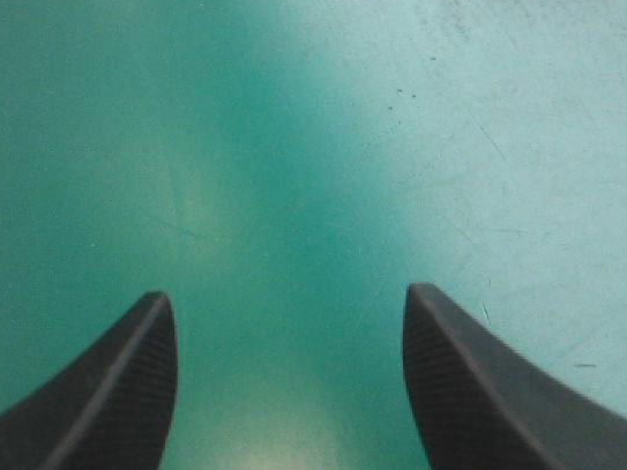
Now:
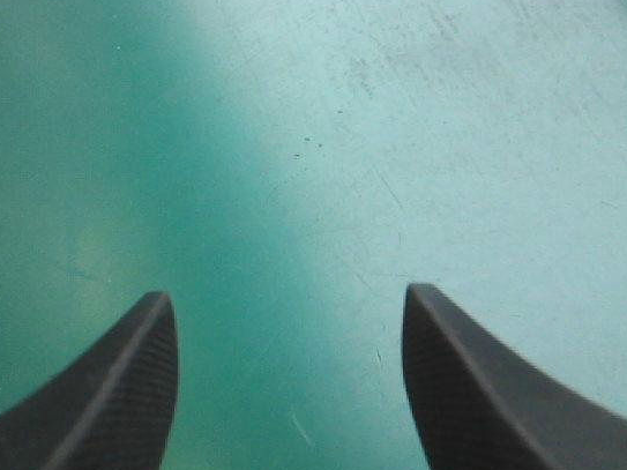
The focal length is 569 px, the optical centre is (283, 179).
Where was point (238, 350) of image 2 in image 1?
[343, 304]
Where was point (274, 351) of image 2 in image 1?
[378, 305]
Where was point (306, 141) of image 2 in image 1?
[399, 92]
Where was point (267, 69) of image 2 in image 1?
[353, 17]
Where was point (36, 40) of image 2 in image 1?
[121, 2]
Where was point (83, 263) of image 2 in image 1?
[190, 223]
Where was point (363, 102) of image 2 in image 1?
[458, 46]
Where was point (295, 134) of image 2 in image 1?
[386, 85]
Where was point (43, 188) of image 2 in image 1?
[145, 151]
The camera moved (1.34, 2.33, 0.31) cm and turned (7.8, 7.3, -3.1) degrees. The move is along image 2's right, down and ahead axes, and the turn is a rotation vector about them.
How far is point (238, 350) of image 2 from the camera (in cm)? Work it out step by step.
In image 1: (343, 304)
Lens distortion: small
Without the rotation = (343, 304) rotated by (-7.8, -7.3, 3.1) degrees = (262, 389)
Disparity in y = 389 - 350 = 39 px
Pixels from centre = 389 - 179 = 210 px
Depth = (focal length * move down - pixels from centre * move ahead) / disparity = (569 * 2.33 - 210 * 0.31) / 39 = (1325.77 - 65.1) / 39 = 1260.67 / 39 = 32.3 cm
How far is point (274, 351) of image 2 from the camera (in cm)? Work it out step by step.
In image 1: (378, 305)
Lens distortion: small
Without the rotation = (378, 305) rotated by (-7.8, -7.3, 3.1) degrees = (298, 390)
Disparity in y = 390 - 351 = 39 px
Pixels from centre = 390 - 179 = 211 px
Depth = (focal length * move down - pixels from centre * move ahead) / disparity = (569 * 2.33 - 211 * 0.31) / 39 = (1325.77 - 65.41) / 39 = 1260.36 / 39 = 32.3 cm
